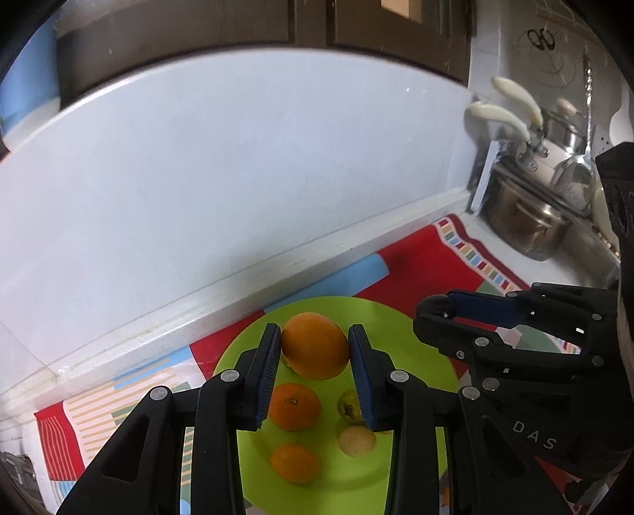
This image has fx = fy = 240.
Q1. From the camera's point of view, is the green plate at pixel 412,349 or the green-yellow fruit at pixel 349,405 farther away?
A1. The green plate.

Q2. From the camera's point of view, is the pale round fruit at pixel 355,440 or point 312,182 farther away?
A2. Point 312,182.

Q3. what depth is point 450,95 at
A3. 22.1 cm.

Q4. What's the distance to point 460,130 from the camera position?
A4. 27.7 cm.

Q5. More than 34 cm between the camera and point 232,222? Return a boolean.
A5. False

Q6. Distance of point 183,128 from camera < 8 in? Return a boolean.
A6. True

